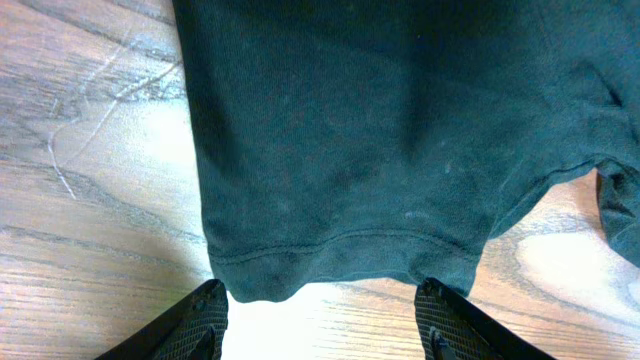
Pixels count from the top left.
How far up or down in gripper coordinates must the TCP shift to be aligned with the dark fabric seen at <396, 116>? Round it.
up 4 centimetres

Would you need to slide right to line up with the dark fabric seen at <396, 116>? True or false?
true

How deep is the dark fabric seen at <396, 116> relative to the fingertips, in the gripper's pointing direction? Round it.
approx. 4 centimetres

